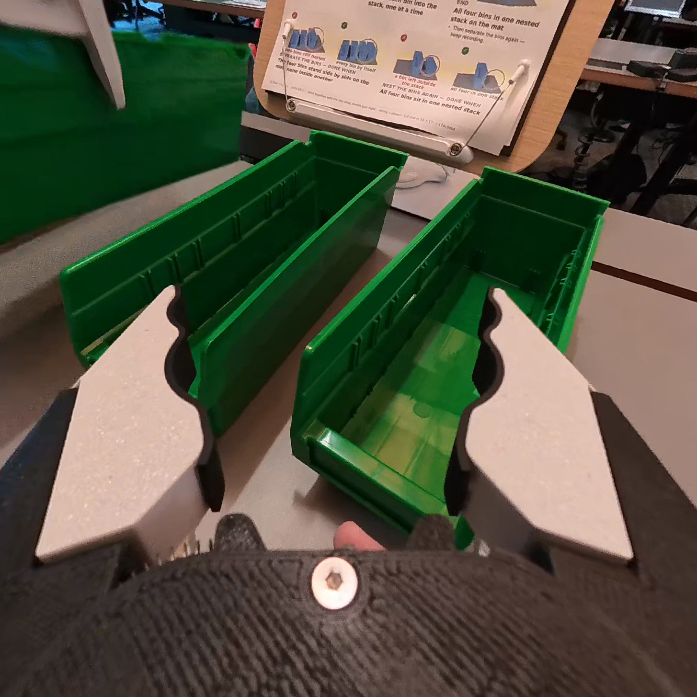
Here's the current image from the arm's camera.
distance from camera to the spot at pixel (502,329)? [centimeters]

The camera is 10.5 centimeters from the spot at pixel (502,329).

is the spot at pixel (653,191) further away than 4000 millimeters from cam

no

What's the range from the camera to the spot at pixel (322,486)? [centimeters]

The depth is 24.7 centimeters.

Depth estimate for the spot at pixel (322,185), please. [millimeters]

Close to 399 millimeters.

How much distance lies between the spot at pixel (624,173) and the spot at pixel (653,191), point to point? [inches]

approx 8.2 inches

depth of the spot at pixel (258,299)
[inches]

Around 8.0 inches.

